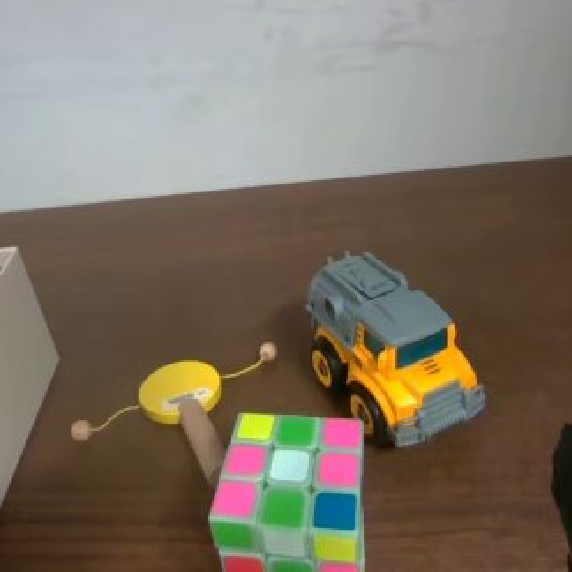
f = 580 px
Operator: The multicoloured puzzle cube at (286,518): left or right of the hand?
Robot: right
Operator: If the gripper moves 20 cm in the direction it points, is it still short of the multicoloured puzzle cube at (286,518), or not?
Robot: no
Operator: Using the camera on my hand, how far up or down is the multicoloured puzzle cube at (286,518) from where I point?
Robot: down by 10.8 cm
